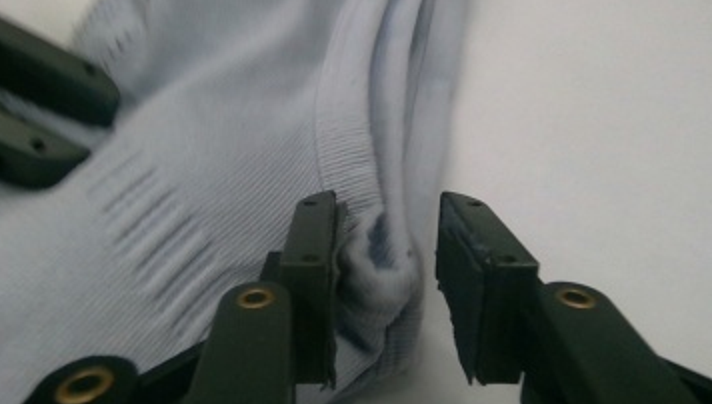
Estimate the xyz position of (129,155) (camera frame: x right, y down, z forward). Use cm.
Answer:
(-6.0, -1.2, 11.3)

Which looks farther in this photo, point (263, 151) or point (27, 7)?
point (27, 7)

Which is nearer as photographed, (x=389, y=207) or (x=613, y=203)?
(x=389, y=207)

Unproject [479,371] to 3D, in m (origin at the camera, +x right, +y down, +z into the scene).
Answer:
(0.021, 0.029, 0.076)

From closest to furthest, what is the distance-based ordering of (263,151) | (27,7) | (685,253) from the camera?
(263,151), (685,253), (27,7)

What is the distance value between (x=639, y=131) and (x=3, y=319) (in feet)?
0.693

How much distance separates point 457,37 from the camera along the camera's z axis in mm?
192

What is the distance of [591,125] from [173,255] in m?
0.158

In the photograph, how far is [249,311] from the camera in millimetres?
63

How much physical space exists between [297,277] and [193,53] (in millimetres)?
119

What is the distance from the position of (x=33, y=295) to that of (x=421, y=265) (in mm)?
94

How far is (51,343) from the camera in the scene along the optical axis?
9.5cm

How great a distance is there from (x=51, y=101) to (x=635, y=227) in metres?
0.187

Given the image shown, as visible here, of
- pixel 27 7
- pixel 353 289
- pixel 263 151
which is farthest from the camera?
pixel 27 7

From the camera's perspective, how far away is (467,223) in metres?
0.086

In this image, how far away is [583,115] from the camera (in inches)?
6.86

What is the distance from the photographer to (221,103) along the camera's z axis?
0.131m

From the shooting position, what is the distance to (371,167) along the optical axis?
11.4 centimetres

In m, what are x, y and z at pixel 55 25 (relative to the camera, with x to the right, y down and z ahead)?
(-0.142, -0.084, 0.201)

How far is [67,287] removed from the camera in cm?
9.9

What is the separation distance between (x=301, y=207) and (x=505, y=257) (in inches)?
1.73

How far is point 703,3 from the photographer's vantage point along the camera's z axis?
0.222m

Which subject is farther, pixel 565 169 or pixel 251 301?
pixel 565 169
